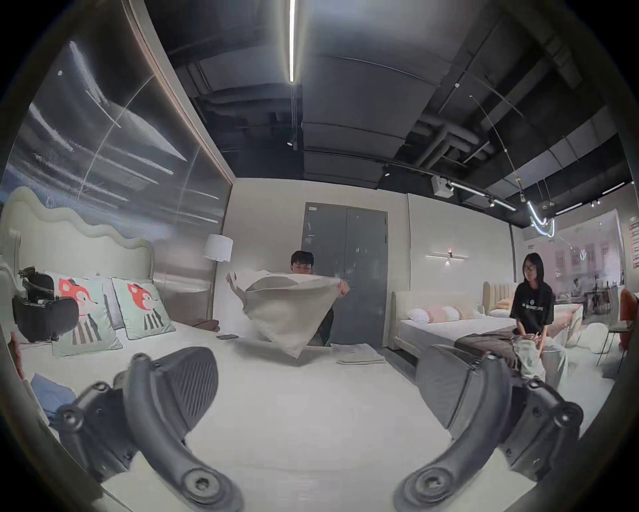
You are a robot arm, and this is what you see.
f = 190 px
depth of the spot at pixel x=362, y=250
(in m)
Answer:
3.057 meters
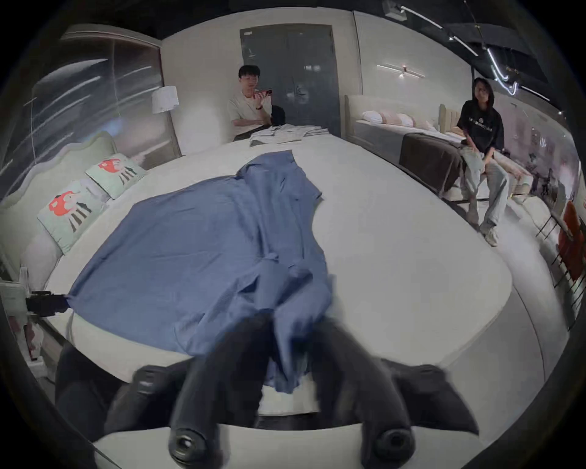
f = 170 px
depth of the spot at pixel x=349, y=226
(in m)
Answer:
0.268 meters
